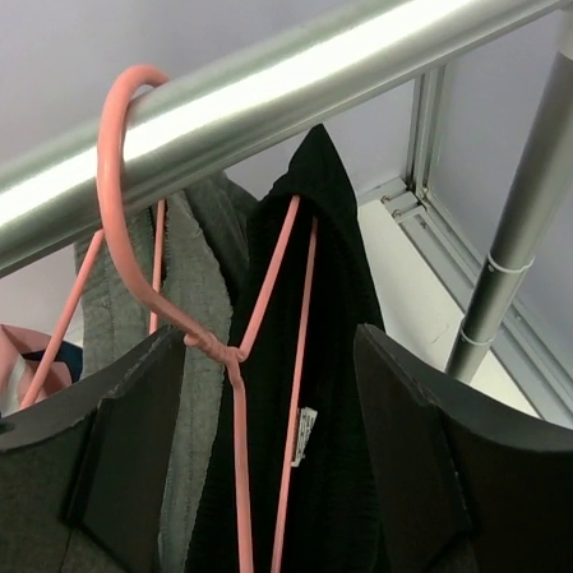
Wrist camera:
<question>Work out how far the gripper fingertips are from the steel rail at (281, 82). Roughly is fine.</question>
<answer>3 inches</answer>
